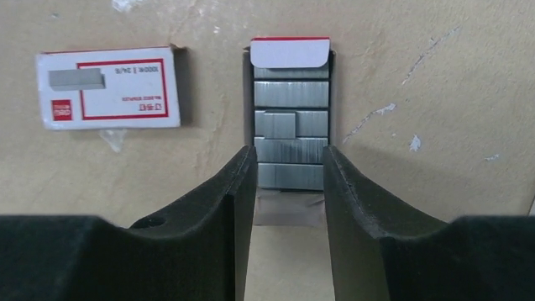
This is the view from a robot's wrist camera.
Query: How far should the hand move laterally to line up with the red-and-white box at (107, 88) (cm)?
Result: Left by 8.4 centimetres
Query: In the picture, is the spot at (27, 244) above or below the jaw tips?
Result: Below
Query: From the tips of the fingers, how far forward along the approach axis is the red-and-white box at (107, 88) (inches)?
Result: 1.3 inches
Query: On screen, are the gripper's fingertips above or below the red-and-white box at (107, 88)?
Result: Below
